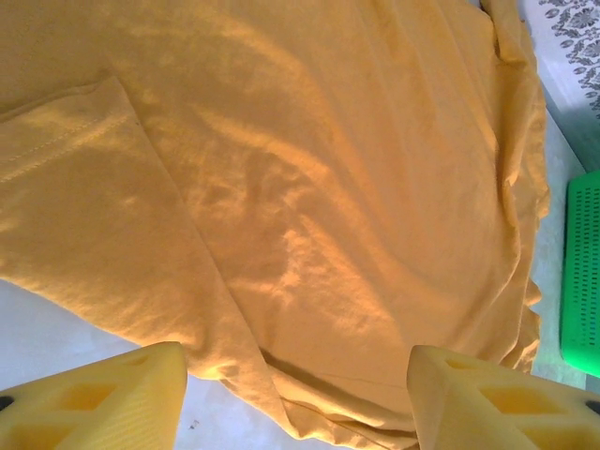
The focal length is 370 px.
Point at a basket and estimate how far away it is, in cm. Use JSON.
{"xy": [579, 311], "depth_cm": 54.6}
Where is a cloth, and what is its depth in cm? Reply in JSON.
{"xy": [294, 189], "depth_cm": 25.9}
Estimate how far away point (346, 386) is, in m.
0.28
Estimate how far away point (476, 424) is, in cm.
6.1
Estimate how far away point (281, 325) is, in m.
0.25
